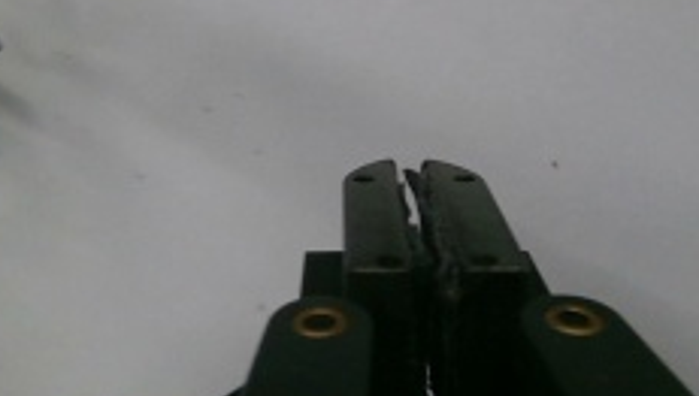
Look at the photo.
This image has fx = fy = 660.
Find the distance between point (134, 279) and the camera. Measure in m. 0.172m
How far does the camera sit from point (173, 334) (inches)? 6.5in
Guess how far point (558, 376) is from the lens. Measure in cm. 6.2cm
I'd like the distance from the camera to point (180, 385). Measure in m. 0.160m
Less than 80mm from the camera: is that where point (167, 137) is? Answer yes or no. no
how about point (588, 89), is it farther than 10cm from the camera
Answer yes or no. yes
